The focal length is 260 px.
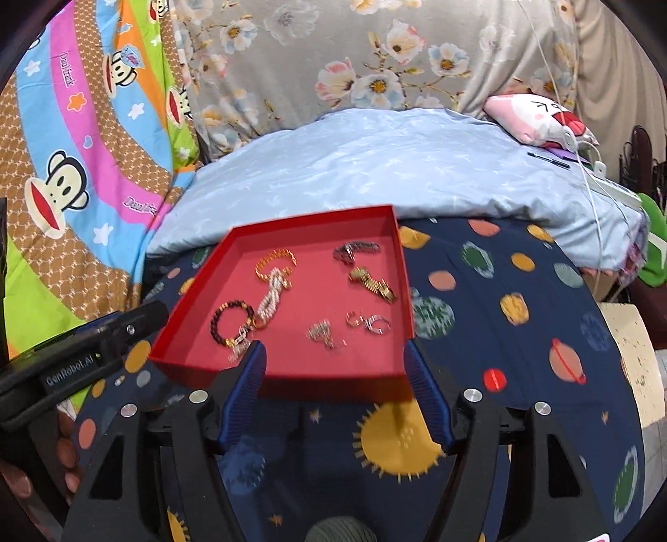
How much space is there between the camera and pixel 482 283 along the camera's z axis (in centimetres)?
25.5

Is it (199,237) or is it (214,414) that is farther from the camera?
(199,237)

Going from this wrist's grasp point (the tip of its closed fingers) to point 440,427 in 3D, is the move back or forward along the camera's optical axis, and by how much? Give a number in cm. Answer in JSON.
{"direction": "back", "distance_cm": 6.4}

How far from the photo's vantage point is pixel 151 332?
125 mm

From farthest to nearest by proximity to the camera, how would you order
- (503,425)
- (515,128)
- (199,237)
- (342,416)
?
(515,128)
(199,237)
(342,416)
(503,425)

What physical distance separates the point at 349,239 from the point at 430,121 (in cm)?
77.1

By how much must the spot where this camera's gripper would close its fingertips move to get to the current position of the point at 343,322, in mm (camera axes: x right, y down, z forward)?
(8, 5, 126)

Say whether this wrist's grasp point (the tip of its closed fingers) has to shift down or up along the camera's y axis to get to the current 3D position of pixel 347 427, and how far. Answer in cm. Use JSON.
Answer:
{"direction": "down", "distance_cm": 7.5}

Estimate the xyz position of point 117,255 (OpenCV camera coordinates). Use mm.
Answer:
(-466, -54, 407)

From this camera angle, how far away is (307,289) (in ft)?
0.99

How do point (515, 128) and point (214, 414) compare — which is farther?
point (515, 128)

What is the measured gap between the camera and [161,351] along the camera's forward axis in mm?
213

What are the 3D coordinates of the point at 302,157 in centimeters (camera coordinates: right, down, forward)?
(-9.1, -33.8, 65.2)

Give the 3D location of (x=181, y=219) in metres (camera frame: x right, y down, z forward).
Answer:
(-0.343, -0.137, 0.494)

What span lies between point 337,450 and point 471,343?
0.477 feet

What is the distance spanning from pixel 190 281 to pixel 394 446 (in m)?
0.38

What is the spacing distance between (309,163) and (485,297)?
0.52 metres

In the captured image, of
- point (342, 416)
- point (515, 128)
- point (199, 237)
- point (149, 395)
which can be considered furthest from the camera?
point (515, 128)

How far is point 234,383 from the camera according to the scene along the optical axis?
80 mm

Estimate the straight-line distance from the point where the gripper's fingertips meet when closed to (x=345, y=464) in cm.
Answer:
9.9

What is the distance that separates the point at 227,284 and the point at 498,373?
1.122 feet

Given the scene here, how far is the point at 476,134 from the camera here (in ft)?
2.26

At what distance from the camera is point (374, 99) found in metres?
0.88

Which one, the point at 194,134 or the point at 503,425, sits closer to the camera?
the point at 503,425

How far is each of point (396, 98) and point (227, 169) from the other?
0.74 meters

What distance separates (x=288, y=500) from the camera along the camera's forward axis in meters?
0.14

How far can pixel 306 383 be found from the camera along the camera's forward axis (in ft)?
0.55
